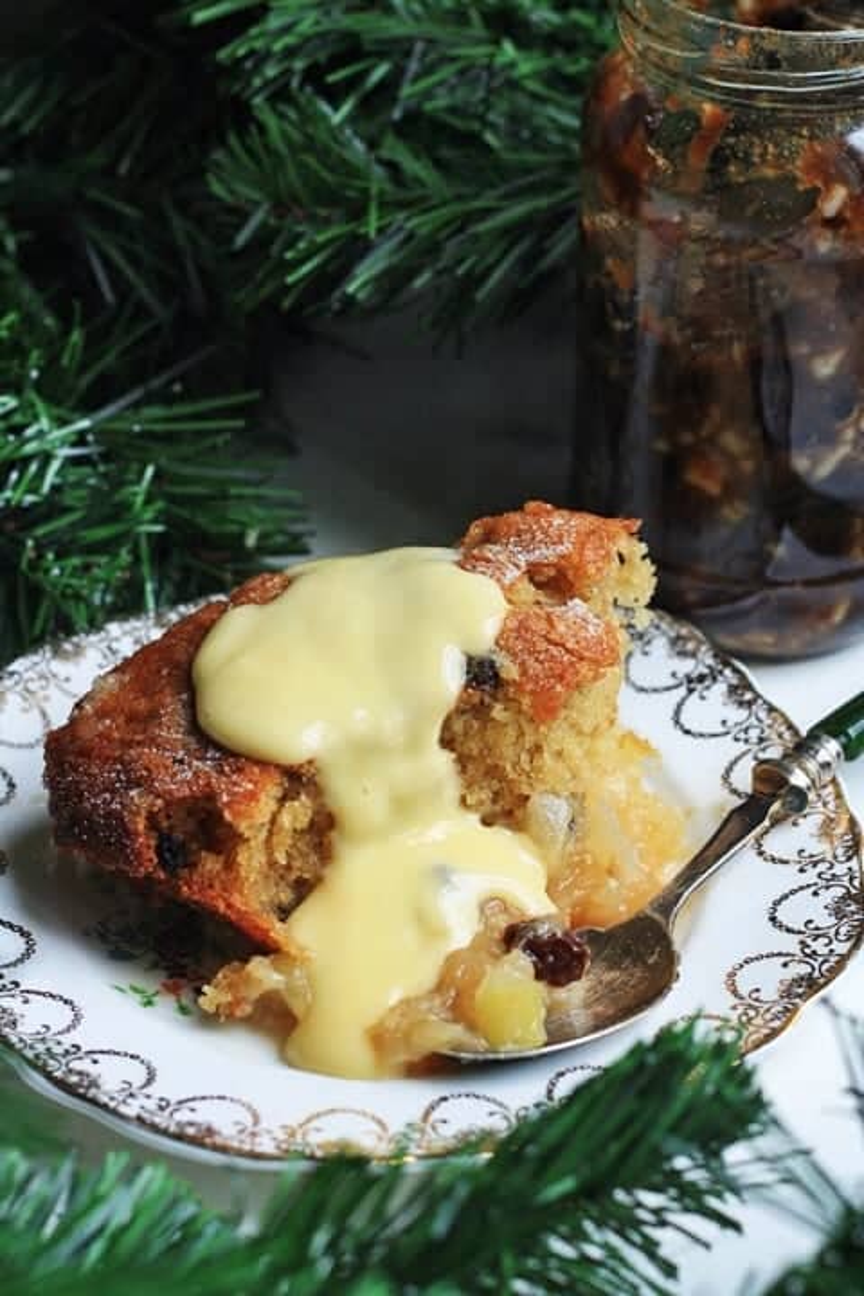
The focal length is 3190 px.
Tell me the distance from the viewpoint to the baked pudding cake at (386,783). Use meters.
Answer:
~0.591 m
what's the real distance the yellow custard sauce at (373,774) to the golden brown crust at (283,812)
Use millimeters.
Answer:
~18 mm
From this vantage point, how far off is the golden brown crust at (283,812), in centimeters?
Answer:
~58.9 cm
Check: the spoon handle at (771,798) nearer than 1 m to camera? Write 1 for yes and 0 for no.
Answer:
1
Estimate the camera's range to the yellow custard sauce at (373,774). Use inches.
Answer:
~23.2 in
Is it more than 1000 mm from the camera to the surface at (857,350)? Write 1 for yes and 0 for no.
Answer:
0
